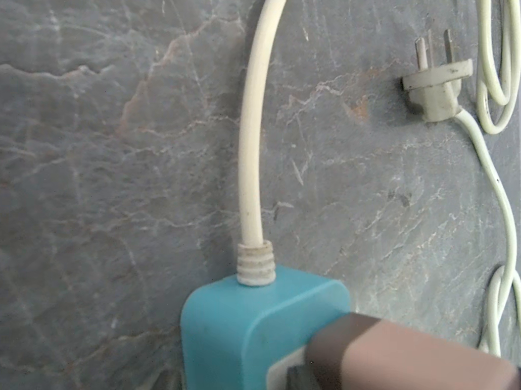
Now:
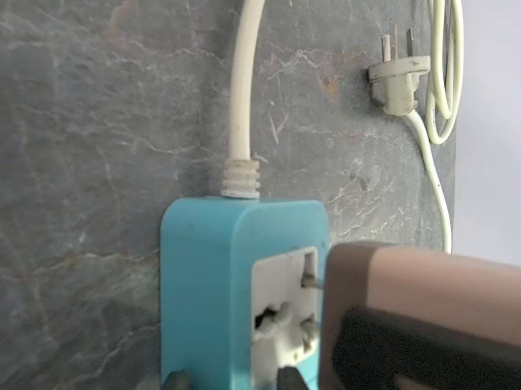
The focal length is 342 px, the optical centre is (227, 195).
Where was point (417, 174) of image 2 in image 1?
[470, 172]
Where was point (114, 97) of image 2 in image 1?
[132, 187]
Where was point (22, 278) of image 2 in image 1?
[64, 371]
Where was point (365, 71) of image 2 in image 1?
[398, 81]
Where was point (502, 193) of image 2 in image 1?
out of view
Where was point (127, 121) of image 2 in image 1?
[146, 207]
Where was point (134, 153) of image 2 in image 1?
[156, 234]
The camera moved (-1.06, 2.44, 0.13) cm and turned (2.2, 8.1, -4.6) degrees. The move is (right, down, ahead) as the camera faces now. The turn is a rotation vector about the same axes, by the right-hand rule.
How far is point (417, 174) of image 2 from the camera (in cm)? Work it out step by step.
Same point in image 1: (470, 172)
Lens distortion: small
Corrected for the turn = (470, 172) rotated by (-2.2, -8.1, 4.6) degrees = (404, 203)
Disparity in y = 203 - 174 = 29 px
Pixels from centre = 203 - 195 = 8 px
Depth = (focal length * move down - pixels from centre * move ahead) / disparity = (342 * 2.44 - 8 * 0.13) / 29 = (834.48 - 1.04) / 29 = 833.44 / 29 = 28.7 cm
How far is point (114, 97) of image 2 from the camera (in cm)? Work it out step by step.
Same point in image 1: (132, 187)
Lens distortion: small, but non-square pixels can throw off triangulation
Depth: about 9.5 cm
